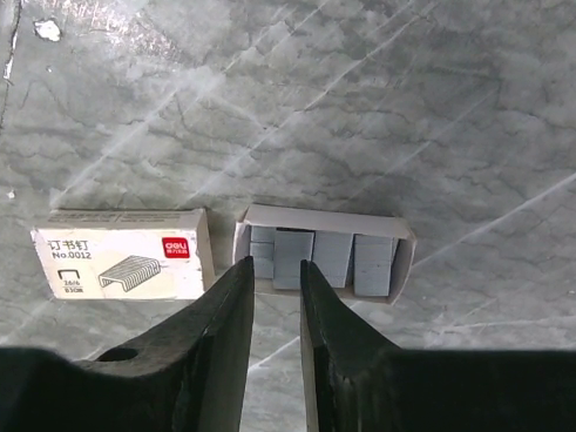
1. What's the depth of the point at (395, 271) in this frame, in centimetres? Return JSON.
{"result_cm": 16}
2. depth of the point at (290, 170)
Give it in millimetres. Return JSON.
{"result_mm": 153}
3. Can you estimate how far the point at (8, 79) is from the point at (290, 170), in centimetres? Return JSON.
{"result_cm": 9}
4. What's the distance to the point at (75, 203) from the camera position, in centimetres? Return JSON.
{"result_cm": 16}
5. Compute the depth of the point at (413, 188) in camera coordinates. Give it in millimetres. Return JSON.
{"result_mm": 154}
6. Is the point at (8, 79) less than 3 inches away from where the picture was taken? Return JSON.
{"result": false}
